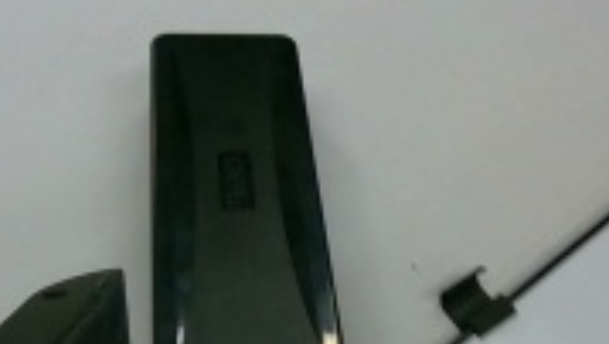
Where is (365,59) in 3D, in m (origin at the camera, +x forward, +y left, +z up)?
(0.304, -0.025, 0.044)

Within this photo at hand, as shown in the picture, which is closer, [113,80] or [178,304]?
[178,304]

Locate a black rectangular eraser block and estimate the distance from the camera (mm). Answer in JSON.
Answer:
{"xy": [236, 219], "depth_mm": 214}

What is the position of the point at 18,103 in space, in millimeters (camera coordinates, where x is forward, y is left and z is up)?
(270, 101, 23)

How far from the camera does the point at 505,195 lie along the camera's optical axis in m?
0.267

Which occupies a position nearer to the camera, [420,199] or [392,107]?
[420,199]

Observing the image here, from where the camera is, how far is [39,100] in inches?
10.71

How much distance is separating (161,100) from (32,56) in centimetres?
7.5

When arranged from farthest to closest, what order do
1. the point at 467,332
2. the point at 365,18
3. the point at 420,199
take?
1. the point at 365,18
2. the point at 420,199
3. the point at 467,332

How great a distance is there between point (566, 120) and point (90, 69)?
7.29 inches

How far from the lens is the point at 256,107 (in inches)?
9.55

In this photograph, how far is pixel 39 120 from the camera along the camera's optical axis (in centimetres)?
26.6

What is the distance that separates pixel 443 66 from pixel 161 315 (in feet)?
0.551

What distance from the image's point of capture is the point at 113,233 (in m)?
0.240

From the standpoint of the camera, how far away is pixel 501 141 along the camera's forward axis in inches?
11.16

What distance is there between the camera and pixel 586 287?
0.239 m

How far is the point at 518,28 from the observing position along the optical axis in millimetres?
328

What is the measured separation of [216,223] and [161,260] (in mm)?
19
